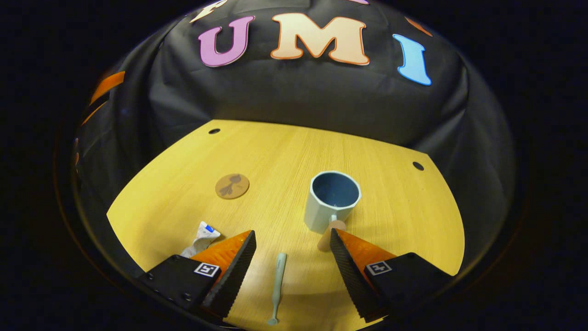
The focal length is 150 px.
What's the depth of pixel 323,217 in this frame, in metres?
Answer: 0.198 m.
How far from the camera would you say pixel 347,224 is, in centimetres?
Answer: 25.6 cm.
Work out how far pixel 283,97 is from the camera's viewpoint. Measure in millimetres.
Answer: 536 mm.
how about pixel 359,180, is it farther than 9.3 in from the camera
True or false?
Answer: True.
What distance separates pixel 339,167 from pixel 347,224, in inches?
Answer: 7.7 in.
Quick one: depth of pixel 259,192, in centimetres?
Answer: 32.0 cm.
